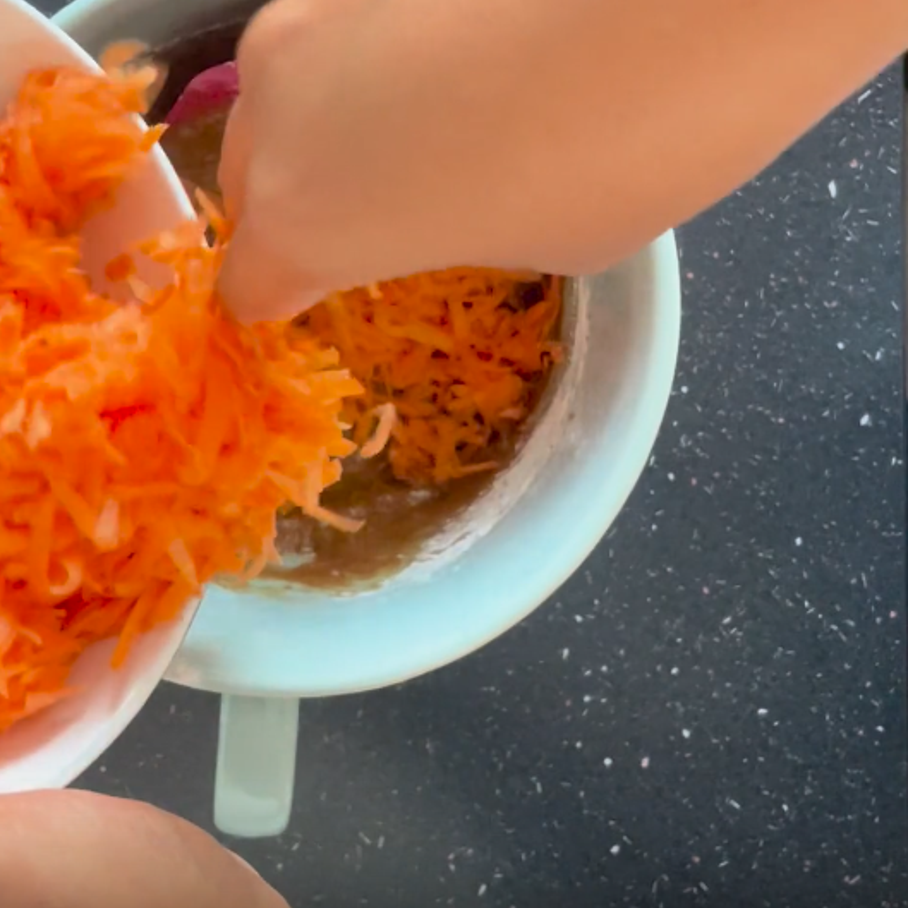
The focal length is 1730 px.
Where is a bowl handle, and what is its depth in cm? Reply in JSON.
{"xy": [254, 764], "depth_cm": 55.7}
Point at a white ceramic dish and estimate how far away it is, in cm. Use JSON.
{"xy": [519, 502], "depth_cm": 59.1}
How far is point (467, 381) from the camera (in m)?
0.623
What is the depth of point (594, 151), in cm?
37.9
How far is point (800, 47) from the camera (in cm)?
36.5
